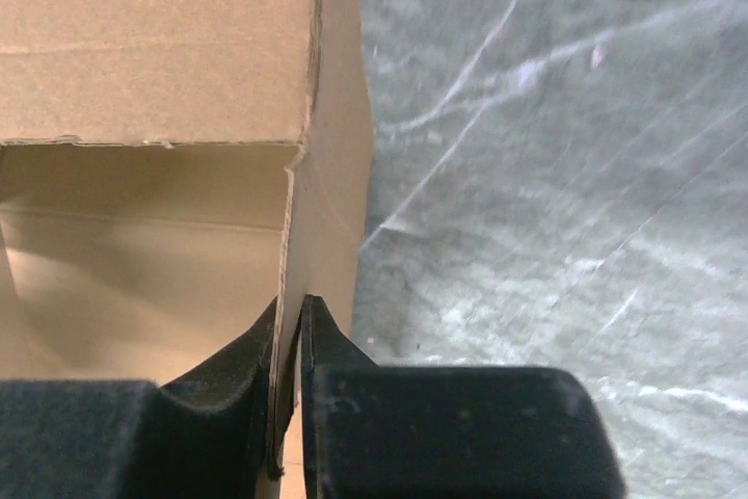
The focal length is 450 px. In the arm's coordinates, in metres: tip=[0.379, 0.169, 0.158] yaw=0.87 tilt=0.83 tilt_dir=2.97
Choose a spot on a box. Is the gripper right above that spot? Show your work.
Box: pixel (151, 125)
Spot straight below the gripper: (423, 240)
Offset right in the image ≈ -0.029 m
Offset up in the image ≈ 0.056 m
Image right, in the arm's axes = (cos(yaw), sin(yaw)) = (cos(0.87), sin(0.87)) = (0.645, 0.764)
Image up, in the arm's axes = (-sin(yaw), cos(yaw)) = (-0.764, 0.645)
Move = offset right * image right + offset up * image up = -0.029 * (0.645, 0.764) + 0.056 * (-0.764, 0.645) = (-0.061, 0.014) m
New position = tip + move = (0.379, 0.169) + (-0.061, 0.014) = (0.318, 0.183) m
Distance to move = sqrt((-0.061)^2 + 0.014^2) = 0.063 m
Lined up (within 0.02 m)? 0.063 >= 0.02, so no
